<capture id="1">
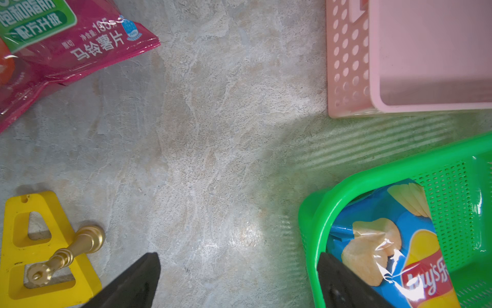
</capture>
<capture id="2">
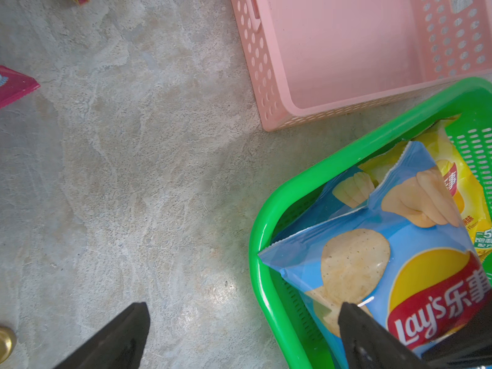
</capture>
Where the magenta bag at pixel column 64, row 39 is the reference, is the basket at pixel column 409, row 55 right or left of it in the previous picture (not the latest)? right
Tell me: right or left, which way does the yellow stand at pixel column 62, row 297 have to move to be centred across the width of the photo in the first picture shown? right
